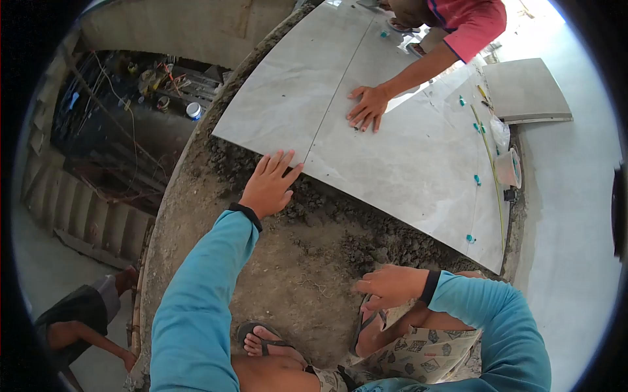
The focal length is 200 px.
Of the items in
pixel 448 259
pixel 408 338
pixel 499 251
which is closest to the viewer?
pixel 408 338

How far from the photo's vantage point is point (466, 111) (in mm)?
774

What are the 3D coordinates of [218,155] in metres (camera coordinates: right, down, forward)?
(-0.254, -0.140, 0.445)

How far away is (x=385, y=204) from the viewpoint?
1.814 feet

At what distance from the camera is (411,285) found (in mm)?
299

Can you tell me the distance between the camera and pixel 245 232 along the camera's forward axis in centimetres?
32.8

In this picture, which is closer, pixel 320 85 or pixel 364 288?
pixel 364 288

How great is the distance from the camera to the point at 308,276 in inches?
20.81

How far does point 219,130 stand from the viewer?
40.5 centimetres

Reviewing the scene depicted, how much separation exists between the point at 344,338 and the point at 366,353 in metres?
0.091

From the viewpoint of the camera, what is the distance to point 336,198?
538 mm

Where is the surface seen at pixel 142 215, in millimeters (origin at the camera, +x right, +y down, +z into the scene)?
(-1916, 54, 1553)

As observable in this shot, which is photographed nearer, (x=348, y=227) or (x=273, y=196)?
(x=273, y=196)

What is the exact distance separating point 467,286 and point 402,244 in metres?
0.375

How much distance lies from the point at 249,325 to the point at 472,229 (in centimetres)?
95.0

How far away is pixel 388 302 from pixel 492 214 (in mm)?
1012

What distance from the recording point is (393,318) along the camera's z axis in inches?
24.31

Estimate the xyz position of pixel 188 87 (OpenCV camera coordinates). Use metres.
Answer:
(-2.544, -2.405, 2.736)

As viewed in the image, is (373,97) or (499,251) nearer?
(373,97)

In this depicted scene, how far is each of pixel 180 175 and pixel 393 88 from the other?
0.655 m

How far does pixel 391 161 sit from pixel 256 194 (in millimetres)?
402

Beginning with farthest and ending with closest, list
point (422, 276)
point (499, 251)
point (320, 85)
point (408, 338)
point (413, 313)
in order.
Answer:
1. point (499, 251)
2. point (320, 85)
3. point (413, 313)
4. point (408, 338)
5. point (422, 276)

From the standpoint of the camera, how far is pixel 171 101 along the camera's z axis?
260.1 centimetres
